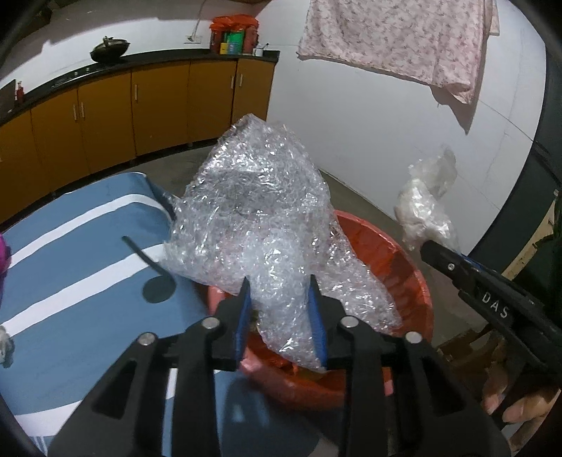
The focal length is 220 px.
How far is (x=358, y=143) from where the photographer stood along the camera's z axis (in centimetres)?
127.2

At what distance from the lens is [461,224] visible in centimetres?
91.8

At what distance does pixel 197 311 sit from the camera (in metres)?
0.178

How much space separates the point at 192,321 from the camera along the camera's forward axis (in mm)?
166

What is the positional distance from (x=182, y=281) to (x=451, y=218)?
52.32 inches

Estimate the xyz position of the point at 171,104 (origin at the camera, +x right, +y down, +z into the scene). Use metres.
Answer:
(-0.763, -0.868, 1.169)

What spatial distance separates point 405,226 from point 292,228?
102 millimetres

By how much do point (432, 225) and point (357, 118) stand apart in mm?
1322

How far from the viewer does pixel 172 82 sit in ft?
3.477

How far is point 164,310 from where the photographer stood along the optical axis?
0.166 m

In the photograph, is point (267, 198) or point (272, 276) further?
point (267, 198)

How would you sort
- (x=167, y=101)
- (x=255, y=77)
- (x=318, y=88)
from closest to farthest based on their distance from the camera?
(x=167, y=101)
(x=318, y=88)
(x=255, y=77)

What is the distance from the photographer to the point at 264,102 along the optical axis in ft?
5.489

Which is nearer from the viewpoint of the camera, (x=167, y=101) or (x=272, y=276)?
(x=272, y=276)

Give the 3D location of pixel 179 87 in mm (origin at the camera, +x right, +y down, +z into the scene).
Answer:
(-697, -978, 1122)

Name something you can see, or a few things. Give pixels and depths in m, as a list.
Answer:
- red bin (403, 260): 0.285 m

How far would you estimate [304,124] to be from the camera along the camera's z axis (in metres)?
1.532

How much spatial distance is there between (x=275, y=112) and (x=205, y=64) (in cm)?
76.7
